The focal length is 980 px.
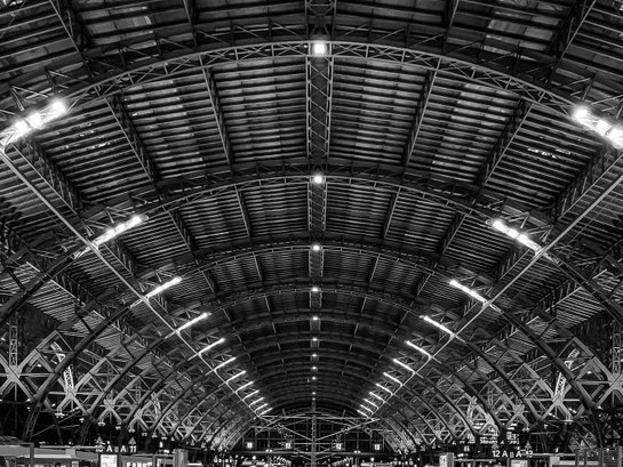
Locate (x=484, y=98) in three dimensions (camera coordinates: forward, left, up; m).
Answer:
(38.16, -6.78, 5.30)

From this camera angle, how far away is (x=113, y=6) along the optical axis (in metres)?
31.5

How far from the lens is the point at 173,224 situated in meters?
53.9

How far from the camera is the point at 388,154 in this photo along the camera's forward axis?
1827 inches

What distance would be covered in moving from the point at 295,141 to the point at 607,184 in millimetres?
14263

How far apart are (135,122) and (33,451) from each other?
15.4 metres

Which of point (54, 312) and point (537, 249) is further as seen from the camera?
point (54, 312)

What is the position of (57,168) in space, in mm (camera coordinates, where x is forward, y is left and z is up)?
(42288, 10982, 2823)

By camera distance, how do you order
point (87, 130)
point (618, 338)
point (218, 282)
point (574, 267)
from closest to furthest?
1. point (87, 130)
2. point (574, 267)
3. point (618, 338)
4. point (218, 282)

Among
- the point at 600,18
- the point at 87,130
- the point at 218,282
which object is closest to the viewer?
the point at 600,18

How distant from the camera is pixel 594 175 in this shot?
39570mm

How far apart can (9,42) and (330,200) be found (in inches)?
1007

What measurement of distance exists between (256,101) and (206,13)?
308 inches

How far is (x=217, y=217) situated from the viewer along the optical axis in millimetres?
54700

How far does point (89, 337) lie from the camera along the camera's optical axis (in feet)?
196

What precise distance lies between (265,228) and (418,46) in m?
26.4

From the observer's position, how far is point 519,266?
5444 cm

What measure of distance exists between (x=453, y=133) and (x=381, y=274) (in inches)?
1083

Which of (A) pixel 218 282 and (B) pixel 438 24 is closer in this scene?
(B) pixel 438 24

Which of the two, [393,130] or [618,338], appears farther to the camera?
[618,338]

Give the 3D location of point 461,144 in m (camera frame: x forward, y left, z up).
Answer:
(43.04, -6.62, 3.95)

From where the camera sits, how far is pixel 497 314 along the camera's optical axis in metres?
67.9

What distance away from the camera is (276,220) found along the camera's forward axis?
57115mm
